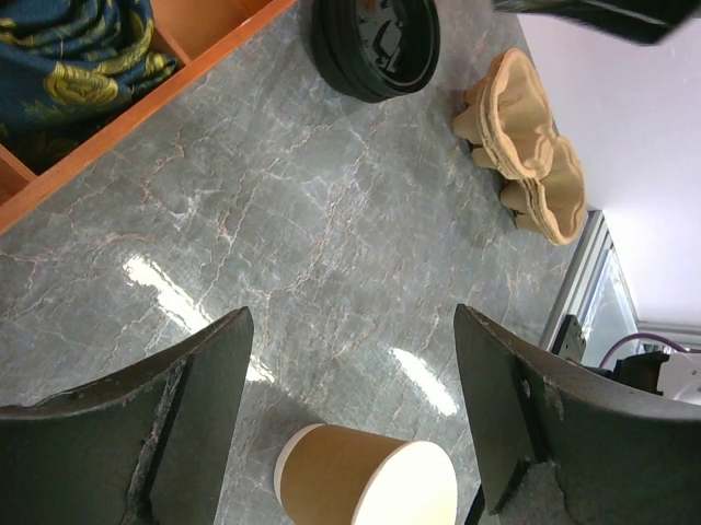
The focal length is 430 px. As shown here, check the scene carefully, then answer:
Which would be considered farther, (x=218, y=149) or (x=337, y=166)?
(x=337, y=166)

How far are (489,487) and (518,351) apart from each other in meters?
0.040

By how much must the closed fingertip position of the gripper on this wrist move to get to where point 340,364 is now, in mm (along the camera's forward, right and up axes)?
(171, -11, -57)

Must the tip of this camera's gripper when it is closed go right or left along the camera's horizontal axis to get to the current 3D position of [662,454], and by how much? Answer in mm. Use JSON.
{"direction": "right", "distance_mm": 37}

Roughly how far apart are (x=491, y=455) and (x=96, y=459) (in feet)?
0.295

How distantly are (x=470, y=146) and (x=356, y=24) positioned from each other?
210 millimetres

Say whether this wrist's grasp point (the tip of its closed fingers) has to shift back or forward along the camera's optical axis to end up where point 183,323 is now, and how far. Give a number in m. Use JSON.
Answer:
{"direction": "forward", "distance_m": 0.094}

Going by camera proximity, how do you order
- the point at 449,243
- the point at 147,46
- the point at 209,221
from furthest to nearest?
1. the point at 449,243
2. the point at 209,221
3. the point at 147,46

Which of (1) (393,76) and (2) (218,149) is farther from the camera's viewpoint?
(1) (393,76)

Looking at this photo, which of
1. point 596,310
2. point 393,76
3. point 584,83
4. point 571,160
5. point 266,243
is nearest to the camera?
point 266,243

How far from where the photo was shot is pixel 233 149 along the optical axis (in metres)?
0.265

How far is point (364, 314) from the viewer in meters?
0.338

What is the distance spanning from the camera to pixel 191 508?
9.4 cm

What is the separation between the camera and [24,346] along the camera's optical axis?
19.4 centimetres

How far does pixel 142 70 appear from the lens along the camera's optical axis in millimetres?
186

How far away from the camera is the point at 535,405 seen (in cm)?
8.3

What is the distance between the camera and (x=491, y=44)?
1.553 ft

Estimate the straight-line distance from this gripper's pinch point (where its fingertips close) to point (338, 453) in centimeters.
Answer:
13.7

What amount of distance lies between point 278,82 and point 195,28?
0.060 m

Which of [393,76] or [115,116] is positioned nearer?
[115,116]

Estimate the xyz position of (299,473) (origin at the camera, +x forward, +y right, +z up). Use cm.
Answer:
(25.9, -3.5, -12.7)

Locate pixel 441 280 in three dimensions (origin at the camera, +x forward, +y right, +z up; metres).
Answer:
(0.406, 0.080, -0.016)

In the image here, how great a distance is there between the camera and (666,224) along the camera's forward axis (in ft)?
2.168

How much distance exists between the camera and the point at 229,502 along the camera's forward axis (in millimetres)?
261

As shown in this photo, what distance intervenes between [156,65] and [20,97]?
0.185ft

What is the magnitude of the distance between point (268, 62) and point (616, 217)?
2.089 feet

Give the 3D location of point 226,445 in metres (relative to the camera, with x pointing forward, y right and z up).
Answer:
(0.119, -0.036, -0.051)
